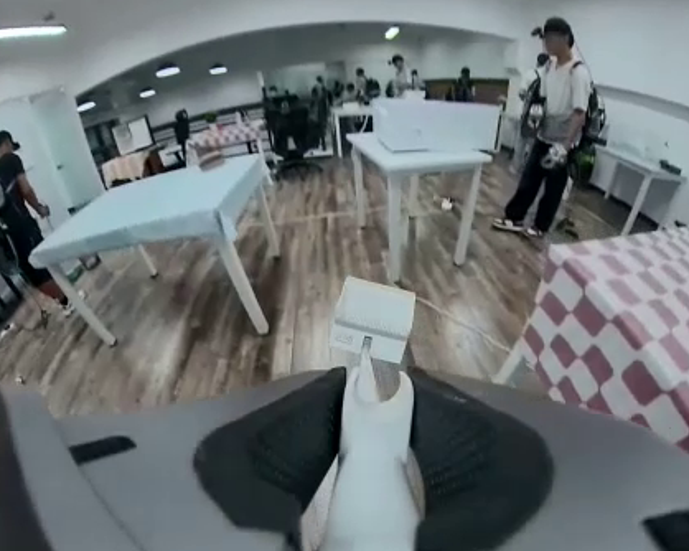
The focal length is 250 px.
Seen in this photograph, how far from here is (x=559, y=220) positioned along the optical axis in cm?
187.3

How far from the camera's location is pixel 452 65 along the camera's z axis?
4.358 m

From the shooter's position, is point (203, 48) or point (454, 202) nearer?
point (454, 202)

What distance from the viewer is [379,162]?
1101 millimetres

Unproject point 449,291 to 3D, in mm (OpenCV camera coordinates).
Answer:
(629, 104, 1425)

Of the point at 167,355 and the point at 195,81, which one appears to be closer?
the point at 167,355

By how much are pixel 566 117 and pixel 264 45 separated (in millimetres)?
5912

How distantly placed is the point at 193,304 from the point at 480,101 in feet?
19.511

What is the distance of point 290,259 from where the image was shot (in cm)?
183.7

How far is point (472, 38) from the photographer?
136.04 inches

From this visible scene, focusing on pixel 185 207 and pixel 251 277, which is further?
pixel 251 277

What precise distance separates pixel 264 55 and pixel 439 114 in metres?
5.555

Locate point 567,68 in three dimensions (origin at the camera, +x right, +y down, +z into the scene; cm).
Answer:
(136.1, -127.9, 86.6)

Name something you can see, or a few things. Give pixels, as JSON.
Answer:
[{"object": "dustpan", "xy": [373, 314]}]

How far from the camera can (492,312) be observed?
1.250 meters

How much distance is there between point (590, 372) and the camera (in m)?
0.383

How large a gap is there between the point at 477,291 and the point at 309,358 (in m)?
1.038

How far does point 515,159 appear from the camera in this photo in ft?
10.037
